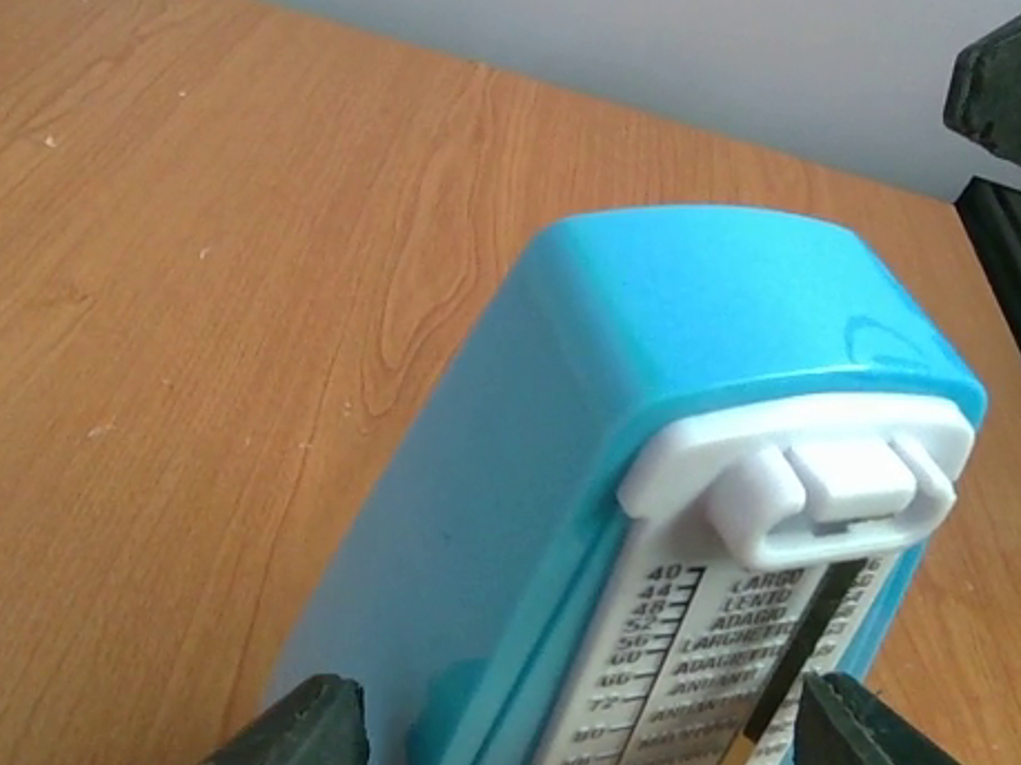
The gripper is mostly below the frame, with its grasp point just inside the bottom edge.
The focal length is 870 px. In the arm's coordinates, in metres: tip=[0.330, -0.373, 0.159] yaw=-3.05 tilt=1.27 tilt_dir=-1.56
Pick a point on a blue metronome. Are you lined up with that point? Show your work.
Blue metronome: at (666, 492)
Going straight down, the gripper lands at: (578, 730)
Gap right in the image ≈ -0.003 m
Gap up in the image ≈ -0.003 m
Image right, in the arm's axes = (cos(yaw), sin(yaw)) = (cos(-3.05), sin(-3.05)) = (-0.996, -0.091)
Image up, in the arm's axes = (-sin(yaw), cos(yaw)) = (0.091, -0.996)
Move = gap right × image right + gap up × image up = -0.003 × (-0.996, -0.091) + (-0.003) × (0.091, -0.996) = (0.003, 0.003) m
Target = tip + move = (0.330, -0.373) + (0.003, 0.003) = (0.333, -0.370) m
Length of the move = √(0.003² + 0.003²) = 0.004 m
Lined up (within 0.02 m)? 0.004 < 0.02, so yes
